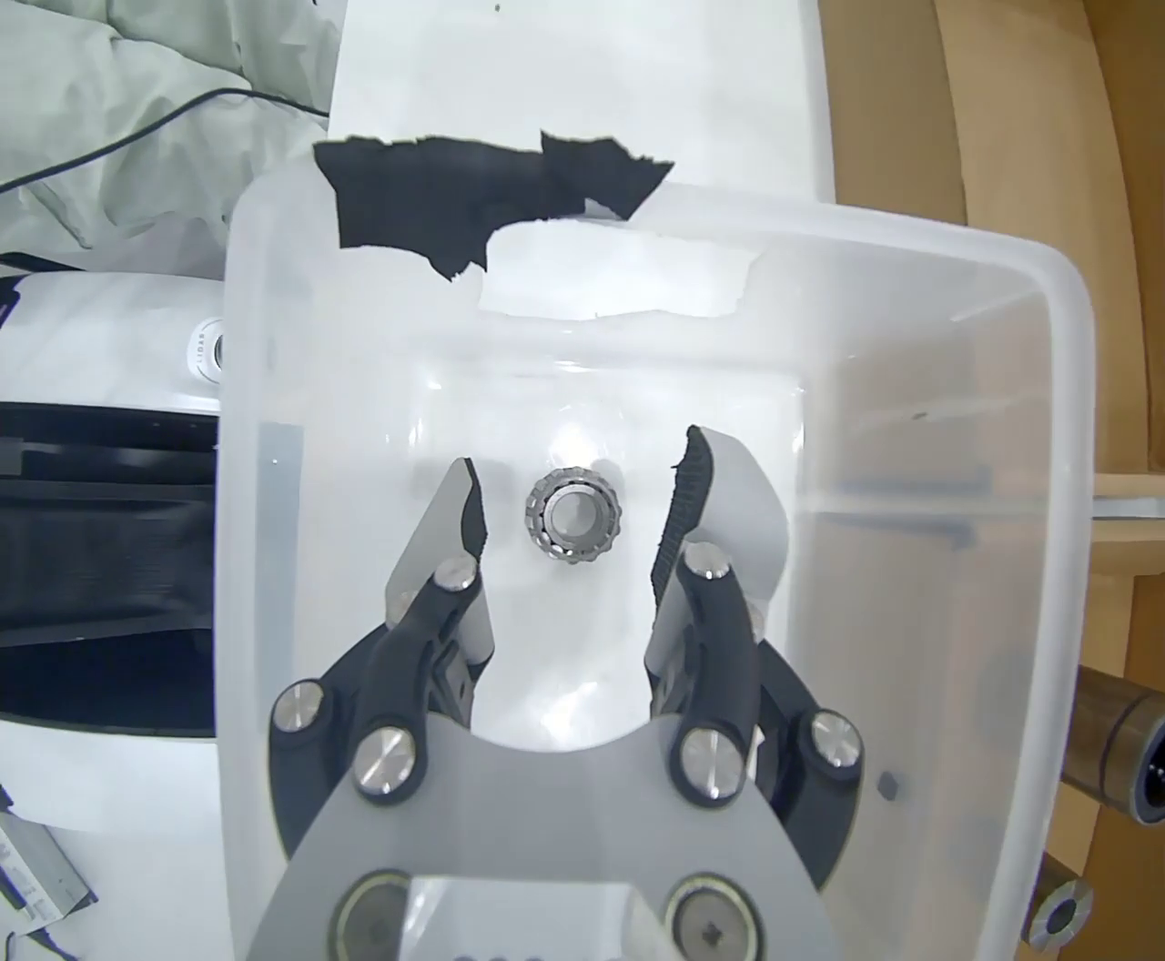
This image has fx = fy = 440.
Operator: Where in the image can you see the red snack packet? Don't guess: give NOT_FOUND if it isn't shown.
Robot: NOT_FOUND
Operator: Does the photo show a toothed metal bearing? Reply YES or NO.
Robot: YES
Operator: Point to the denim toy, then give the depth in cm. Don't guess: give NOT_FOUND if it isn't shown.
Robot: NOT_FOUND
